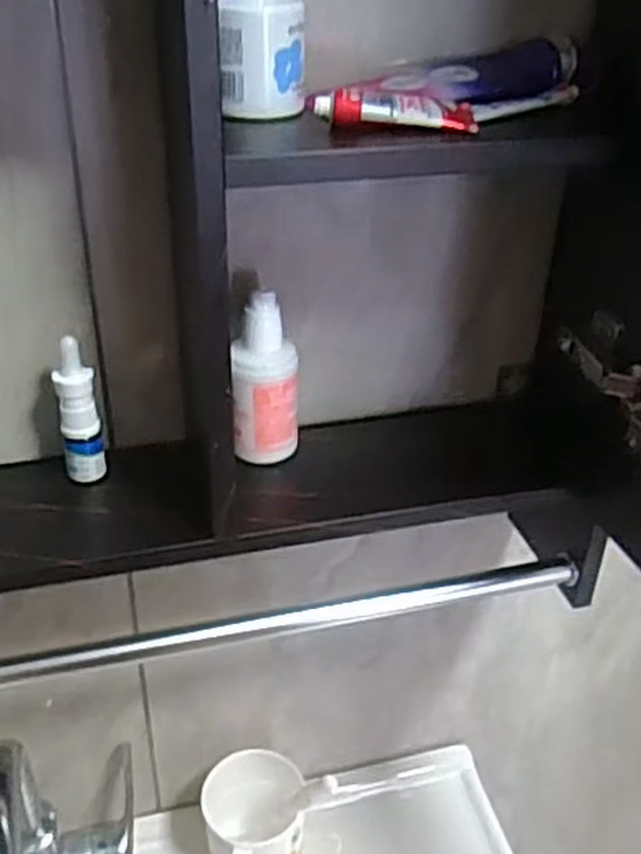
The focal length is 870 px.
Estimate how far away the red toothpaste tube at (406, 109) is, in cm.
43.3
